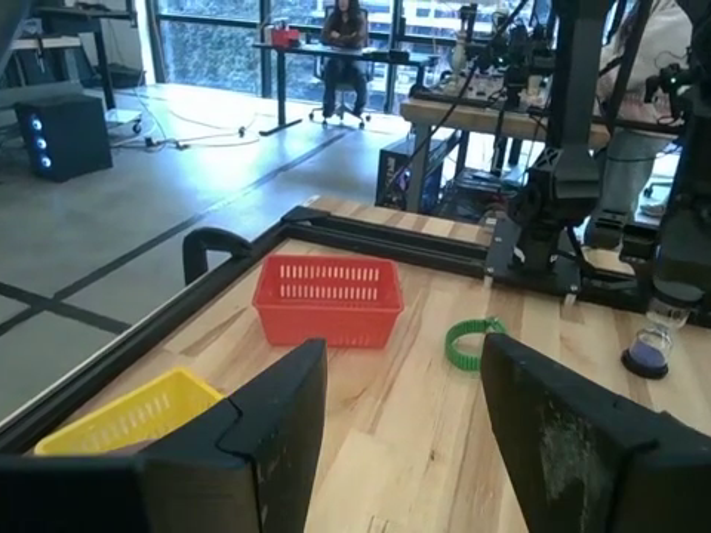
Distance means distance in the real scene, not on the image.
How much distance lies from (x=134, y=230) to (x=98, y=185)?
0.826 meters

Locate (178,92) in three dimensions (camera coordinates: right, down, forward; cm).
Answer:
(-201.9, -198.7, 551.7)

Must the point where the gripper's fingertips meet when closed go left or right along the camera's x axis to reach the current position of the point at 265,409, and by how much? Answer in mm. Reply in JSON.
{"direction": "left", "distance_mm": 26}

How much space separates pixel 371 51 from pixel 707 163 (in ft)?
13.164

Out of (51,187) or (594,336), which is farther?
(51,187)

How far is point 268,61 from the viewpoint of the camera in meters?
4.950

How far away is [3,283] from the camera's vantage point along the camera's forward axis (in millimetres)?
2180

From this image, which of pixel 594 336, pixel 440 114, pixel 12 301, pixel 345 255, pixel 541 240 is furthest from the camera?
pixel 12 301

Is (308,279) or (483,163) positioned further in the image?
(483,163)

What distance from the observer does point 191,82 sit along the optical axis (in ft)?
17.642

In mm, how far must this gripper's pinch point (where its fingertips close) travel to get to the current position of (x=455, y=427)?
348

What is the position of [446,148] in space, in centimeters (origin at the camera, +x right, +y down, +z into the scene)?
(50.2, -64.6, 263.1)

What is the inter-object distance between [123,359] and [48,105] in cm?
337.3

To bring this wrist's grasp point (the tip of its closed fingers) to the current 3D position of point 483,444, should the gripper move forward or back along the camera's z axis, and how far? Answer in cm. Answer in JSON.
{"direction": "forward", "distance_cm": 29.8}

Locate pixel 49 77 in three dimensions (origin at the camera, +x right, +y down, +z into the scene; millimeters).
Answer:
(-2168, -1339, 3430)

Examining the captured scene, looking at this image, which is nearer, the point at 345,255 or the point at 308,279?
the point at 308,279

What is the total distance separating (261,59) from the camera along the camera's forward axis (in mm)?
4967

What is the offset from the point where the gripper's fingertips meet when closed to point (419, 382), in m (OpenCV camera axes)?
(0.052, 0.095, 0.365)

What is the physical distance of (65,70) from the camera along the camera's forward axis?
11.506ft

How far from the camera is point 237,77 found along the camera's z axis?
5159 millimetres

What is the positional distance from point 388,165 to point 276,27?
251.5 cm

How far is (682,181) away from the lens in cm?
40.0

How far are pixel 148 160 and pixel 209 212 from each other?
1.189 m

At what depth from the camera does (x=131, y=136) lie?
4.200 meters

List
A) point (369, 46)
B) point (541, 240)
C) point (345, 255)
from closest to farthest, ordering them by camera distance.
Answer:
point (541, 240), point (345, 255), point (369, 46)

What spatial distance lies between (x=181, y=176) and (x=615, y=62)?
2.912 metres

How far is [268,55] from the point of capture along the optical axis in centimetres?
492.5
